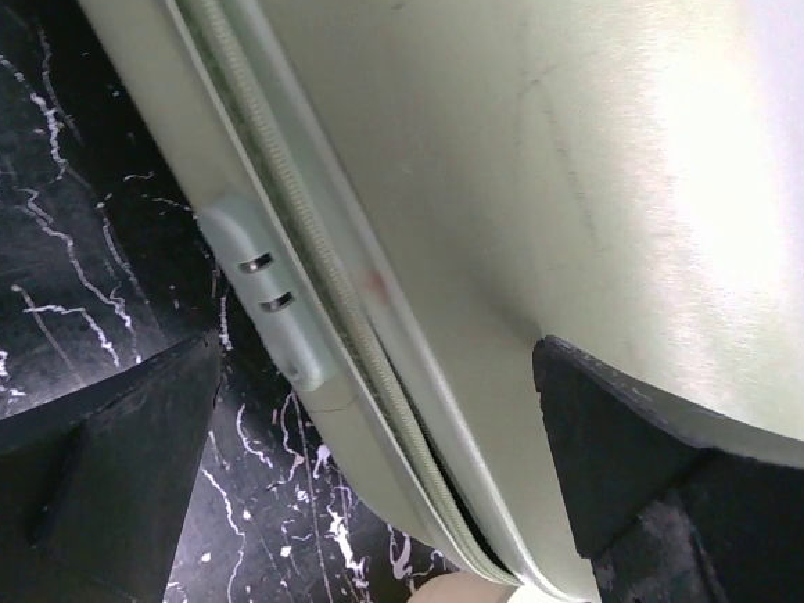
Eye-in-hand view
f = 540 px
Operator: Depth to the pale lock block at (x=269, y=305), please. Answer in millimeters. Answer in JSON.
Robot: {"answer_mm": 197}
Operator: Relative to the gripper, how far over to the left or right is the pale lock block at (x=269, y=305) (millimeters)? Answer in JSON. Use signs: + is left.
Robot: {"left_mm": 39}
